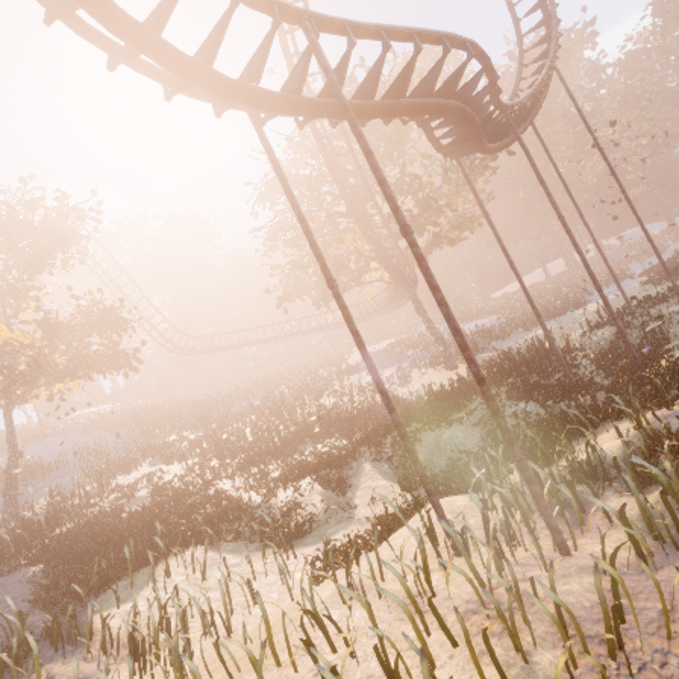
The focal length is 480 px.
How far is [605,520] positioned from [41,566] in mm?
17553

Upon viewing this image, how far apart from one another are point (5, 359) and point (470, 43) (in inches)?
801

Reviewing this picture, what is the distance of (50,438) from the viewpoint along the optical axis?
4842 cm

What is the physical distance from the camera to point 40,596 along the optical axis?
42.7 feet

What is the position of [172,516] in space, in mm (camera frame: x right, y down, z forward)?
(-6220, 6522, 18245)

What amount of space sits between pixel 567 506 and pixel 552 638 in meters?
4.17

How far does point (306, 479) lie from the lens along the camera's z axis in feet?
54.6

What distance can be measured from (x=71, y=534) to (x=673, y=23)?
91779 mm

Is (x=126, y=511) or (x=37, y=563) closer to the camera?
(x=37, y=563)

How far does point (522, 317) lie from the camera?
41.4 metres

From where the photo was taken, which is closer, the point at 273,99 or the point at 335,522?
the point at 273,99

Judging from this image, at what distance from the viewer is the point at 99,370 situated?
77.2 ft

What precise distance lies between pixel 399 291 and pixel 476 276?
143 feet

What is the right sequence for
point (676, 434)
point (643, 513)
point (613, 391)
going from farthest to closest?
point (613, 391)
point (676, 434)
point (643, 513)

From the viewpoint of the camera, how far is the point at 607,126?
66581 millimetres

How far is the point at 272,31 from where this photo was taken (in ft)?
24.7

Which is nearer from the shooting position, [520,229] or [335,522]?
[335,522]

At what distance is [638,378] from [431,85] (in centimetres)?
1119

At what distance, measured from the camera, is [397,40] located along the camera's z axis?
9.34 meters

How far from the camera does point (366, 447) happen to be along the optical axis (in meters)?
17.9

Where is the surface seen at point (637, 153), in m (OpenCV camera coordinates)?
(49.02, -30.68, 78.90)

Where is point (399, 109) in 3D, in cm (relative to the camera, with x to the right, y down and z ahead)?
(126, -483, 1000)

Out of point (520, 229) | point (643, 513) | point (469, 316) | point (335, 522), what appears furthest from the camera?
point (520, 229)
